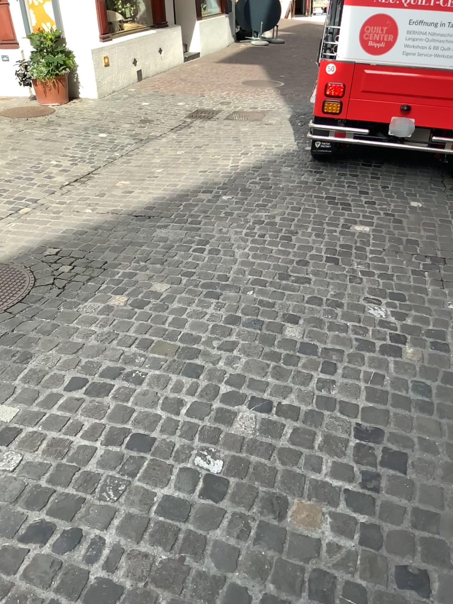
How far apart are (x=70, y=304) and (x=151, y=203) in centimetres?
157

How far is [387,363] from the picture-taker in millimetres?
2311

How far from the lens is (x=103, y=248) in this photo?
3.37m

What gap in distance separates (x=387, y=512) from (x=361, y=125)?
3.36 metres

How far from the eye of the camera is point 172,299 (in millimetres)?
2758

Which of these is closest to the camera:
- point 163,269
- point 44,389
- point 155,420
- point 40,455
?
point 40,455

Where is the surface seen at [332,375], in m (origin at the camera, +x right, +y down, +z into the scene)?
(0.48, 0.36, 2.23)

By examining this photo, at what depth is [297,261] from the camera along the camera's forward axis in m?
3.15

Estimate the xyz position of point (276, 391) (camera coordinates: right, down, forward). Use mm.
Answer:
(215, 409, 2131)

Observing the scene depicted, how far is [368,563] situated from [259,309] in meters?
1.41

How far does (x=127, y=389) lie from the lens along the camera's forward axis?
213 cm

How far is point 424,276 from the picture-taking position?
119 inches

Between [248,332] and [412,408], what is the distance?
32.8 inches

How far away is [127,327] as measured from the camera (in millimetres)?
2525

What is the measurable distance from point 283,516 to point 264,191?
3.09 metres

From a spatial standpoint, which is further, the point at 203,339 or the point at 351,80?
the point at 351,80

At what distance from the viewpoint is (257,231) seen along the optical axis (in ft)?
11.6

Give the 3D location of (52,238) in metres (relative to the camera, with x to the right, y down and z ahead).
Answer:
(-1.23, -0.41, 3.56)

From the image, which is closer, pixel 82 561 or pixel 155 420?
pixel 82 561

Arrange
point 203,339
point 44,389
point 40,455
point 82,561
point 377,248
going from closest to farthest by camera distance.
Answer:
point 82,561
point 40,455
point 44,389
point 203,339
point 377,248

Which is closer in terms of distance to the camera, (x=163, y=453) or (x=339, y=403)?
(x=163, y=453)

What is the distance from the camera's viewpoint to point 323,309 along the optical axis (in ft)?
8.82

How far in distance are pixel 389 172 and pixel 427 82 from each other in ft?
3.19
